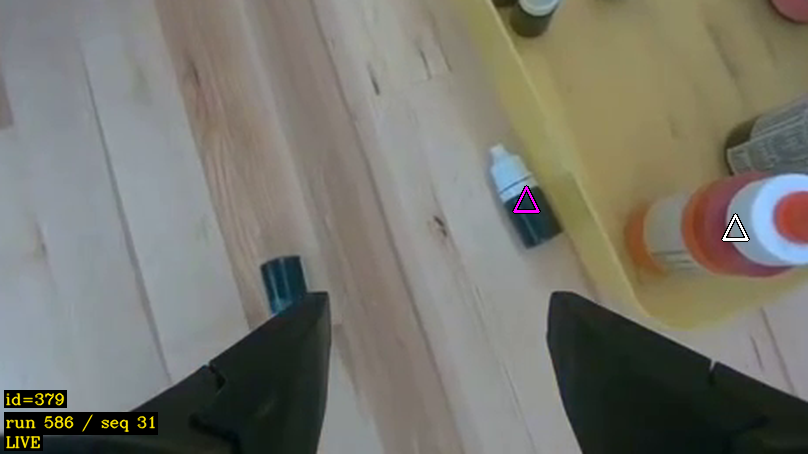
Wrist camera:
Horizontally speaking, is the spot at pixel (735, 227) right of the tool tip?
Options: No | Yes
Yes
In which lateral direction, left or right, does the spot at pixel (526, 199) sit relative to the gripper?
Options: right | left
right
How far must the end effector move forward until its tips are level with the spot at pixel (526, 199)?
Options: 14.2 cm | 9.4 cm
14.2 cm
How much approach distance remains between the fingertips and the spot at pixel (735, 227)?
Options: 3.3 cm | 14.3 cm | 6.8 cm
6.8 cm
